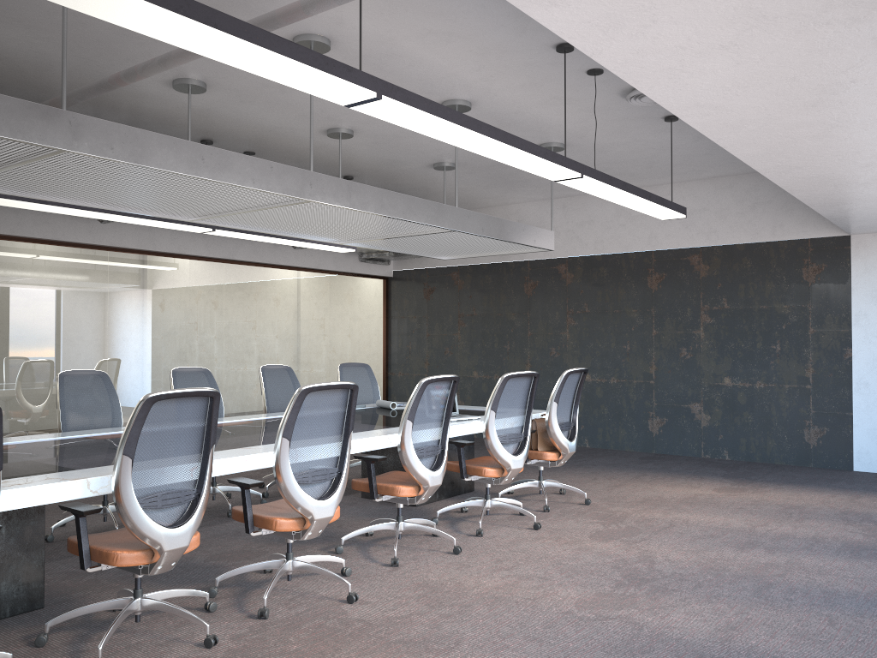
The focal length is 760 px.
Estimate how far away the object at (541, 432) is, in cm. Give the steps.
Edge pixels: (542, 416), (542, 450)
Real size: about 29.5 cm
Size in pixels = 450 - 416 = 34 px
Distance = focal length * real size / size in pixels = 760 * 29.5 / 34 = 659.4 cm
